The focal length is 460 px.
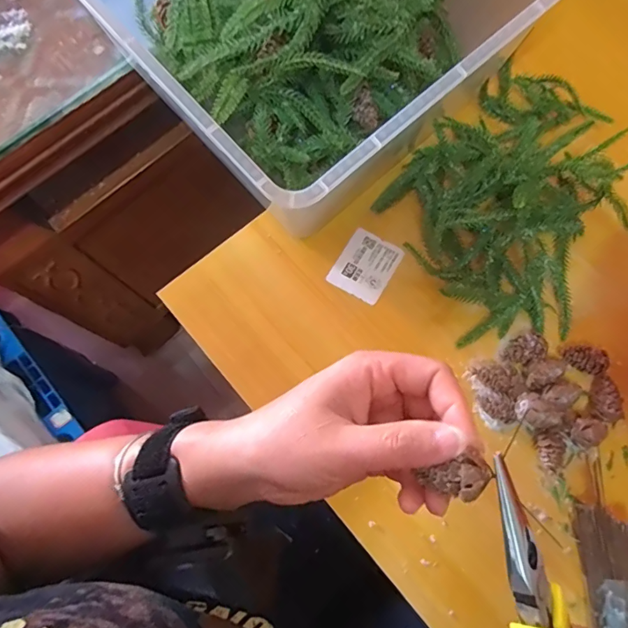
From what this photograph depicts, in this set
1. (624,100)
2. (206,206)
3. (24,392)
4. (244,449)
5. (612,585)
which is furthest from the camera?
(206,206)

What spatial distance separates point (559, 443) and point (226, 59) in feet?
1.207

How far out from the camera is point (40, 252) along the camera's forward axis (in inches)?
22.95

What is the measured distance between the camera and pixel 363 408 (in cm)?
21.1

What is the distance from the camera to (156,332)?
86.5 centimetres

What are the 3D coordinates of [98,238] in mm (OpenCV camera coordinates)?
(-279, -97, 648)

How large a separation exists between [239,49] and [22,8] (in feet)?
0.980

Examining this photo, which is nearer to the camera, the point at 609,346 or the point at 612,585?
the point at 612,585

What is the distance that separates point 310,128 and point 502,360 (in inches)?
9.29

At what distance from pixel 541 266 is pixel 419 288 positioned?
10.1 cm

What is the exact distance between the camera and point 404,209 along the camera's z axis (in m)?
0.427

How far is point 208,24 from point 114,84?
15.9 cm

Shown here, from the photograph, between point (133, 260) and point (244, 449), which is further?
point (133, 260)

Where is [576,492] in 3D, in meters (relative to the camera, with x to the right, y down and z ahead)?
(0.200, 0.136, 0.329)

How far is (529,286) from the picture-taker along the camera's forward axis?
1.187ft

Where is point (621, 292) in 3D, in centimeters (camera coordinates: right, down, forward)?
(26.3, -1.9, 37.4)

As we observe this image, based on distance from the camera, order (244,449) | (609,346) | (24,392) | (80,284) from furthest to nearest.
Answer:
(80,284), (24,392), (609,346), (244,449)

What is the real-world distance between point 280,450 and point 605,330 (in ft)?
1.036

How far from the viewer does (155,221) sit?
0.693 metres

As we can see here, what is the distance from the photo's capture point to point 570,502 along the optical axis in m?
0.327

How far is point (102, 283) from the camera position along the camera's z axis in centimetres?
69.0

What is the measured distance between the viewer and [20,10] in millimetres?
498

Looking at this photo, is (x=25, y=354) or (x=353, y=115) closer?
(x=353, y=115)
